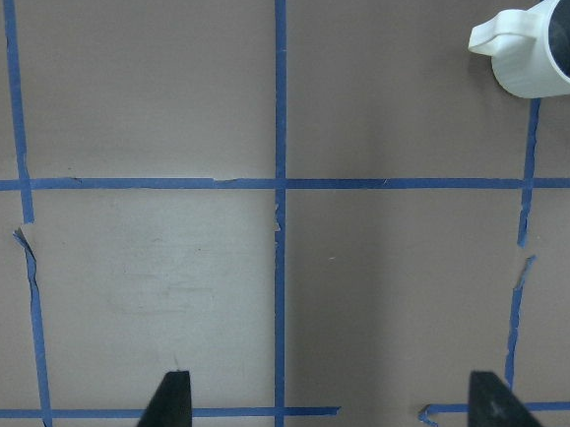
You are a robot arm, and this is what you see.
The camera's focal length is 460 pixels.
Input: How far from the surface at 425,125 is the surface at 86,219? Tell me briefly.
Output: Best guess: 33.3 cm.
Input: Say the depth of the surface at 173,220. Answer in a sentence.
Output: The camera is 43.8 cm from the surface at 173,220.
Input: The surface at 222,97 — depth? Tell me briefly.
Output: Roughly 42.1 cm.
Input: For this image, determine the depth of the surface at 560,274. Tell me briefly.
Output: Around 45.3 cm.
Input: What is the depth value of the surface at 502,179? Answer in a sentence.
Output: That's 43.6 cm.
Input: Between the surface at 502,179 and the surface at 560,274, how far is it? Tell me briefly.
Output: About 11.7 cm, straight-line.
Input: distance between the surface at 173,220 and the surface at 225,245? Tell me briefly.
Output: ~5.5 cm
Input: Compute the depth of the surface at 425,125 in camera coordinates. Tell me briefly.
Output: Roughly 42.7 cm from the viewpoint.
